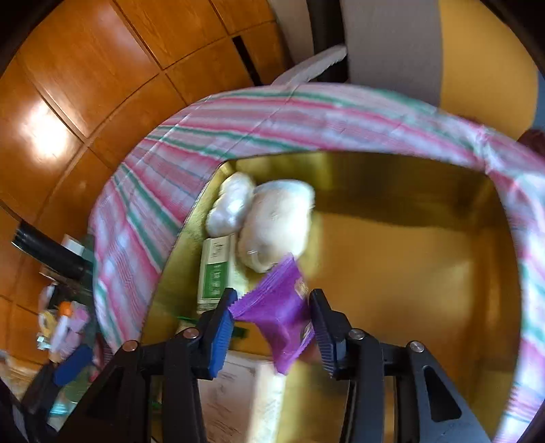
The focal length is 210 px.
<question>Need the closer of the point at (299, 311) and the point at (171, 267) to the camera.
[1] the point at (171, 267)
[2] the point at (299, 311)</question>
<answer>[2]</answer>
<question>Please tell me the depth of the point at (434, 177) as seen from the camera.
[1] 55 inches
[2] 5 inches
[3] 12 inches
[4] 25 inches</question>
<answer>[2]</answer>
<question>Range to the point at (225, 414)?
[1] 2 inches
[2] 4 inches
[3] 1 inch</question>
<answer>[2]</answer>
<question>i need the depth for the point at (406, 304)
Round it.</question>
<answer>5 inches</answer>
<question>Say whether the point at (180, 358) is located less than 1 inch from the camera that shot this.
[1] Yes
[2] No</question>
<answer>[2]</answer>
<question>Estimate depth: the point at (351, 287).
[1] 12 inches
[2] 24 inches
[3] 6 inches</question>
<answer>[3]</answer>
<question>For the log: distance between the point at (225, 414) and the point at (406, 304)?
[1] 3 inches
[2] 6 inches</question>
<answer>[2]</answer>
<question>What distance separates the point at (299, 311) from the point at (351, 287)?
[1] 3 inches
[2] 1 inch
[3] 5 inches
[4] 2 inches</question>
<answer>[1]</answer>
